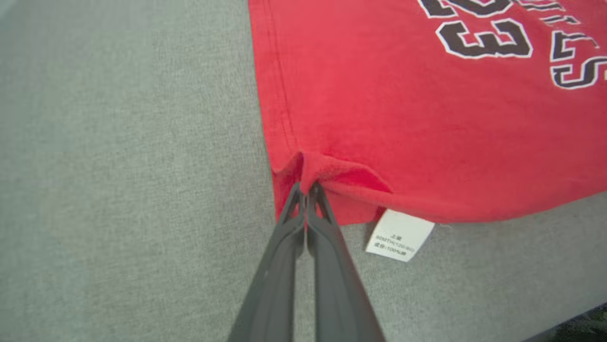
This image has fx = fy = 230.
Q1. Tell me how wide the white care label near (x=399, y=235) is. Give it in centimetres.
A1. It's about 3.0cm across.

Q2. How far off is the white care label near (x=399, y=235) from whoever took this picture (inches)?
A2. The white care label near (x=399, y=235) sits about 4.9in away.

